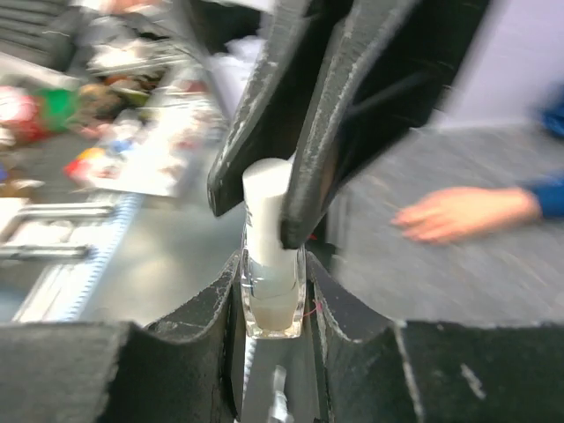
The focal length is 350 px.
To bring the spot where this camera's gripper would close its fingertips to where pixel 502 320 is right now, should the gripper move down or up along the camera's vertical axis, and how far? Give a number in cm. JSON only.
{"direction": "down", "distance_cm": 12.8}

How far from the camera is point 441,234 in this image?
55.3 cm

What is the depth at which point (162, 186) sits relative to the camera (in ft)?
2.528

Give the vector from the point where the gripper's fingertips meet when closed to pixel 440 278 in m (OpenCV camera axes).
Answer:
(0.247, 0.080, 0.378)

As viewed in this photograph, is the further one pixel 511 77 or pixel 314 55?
pixel 511 77

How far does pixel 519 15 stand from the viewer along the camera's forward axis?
584mm

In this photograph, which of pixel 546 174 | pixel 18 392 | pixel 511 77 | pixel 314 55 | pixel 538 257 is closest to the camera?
pixel 18 392

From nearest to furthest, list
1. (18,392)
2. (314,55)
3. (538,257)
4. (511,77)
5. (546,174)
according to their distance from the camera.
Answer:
(18,392), (314,55), (538,257), (546,174), (511,77)

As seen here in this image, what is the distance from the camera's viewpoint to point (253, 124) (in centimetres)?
8.8

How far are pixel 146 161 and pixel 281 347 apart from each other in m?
0.561

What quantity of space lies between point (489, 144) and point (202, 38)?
0.576 meters

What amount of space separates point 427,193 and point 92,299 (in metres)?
0.658

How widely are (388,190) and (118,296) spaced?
54.5 centimetres

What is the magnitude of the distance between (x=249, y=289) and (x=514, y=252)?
560 millimetres

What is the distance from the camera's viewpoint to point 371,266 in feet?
1.853

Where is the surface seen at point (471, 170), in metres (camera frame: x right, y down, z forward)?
(0.359, -0.079, 0.644)

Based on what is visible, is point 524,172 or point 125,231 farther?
point 125,231

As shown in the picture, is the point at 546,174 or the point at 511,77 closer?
the point at 546,174

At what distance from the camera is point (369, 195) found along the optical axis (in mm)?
660

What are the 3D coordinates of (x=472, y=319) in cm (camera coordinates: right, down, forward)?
(27.0, 15.1, 47.9)

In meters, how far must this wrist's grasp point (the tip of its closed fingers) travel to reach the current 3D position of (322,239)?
0.469

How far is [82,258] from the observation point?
0.712 m

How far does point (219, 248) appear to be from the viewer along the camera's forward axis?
0.656 m

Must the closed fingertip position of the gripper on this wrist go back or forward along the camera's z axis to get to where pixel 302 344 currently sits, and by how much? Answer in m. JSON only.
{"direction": "forward", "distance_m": 0.361}

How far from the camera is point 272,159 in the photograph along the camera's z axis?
9.4cm

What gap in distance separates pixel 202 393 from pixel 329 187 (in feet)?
0.202

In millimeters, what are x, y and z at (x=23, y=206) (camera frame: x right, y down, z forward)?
(-643, -14, 852)
